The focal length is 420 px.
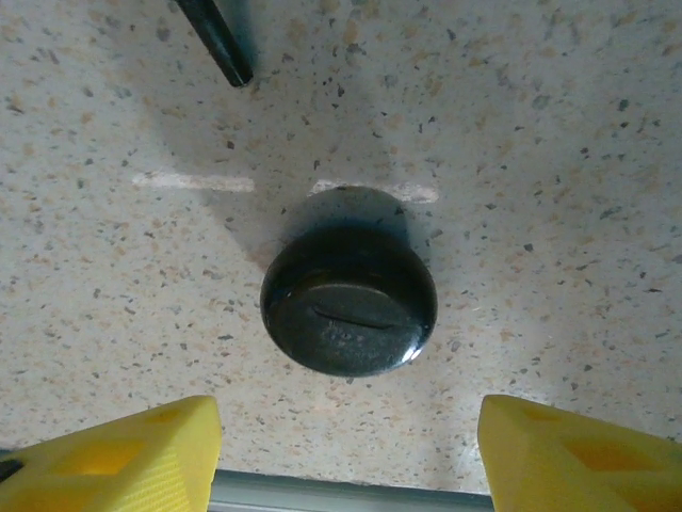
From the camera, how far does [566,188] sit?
0.104 metres

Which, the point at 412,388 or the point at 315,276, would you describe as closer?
the point at 315,276

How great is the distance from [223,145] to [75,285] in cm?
7.8

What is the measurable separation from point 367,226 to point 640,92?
2.71 inches

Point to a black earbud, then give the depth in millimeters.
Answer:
(218, 43), 82 millimeters

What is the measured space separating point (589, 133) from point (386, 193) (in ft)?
0.161

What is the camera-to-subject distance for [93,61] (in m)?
0.095

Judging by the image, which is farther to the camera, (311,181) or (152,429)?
(311,181)

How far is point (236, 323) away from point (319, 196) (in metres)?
0.058

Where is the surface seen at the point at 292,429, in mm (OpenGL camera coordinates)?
(-22, -73, -179)

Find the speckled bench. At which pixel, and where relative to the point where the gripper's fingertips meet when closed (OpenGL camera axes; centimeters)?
(554, 160), offset (5.0, 5.9, -0.7)

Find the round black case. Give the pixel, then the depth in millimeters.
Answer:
[350,304], 105 millimeters

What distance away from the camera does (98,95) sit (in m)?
0.099

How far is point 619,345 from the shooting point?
13.4 centimetres

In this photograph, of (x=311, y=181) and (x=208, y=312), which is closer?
(x=311, y=181)

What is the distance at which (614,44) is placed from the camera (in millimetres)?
84

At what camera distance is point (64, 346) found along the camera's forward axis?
0.159 metres

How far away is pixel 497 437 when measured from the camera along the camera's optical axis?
0.083m

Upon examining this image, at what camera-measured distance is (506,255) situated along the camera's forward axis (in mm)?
117

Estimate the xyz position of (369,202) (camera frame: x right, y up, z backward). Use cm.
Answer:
(0.7, 1.5, -11.1)
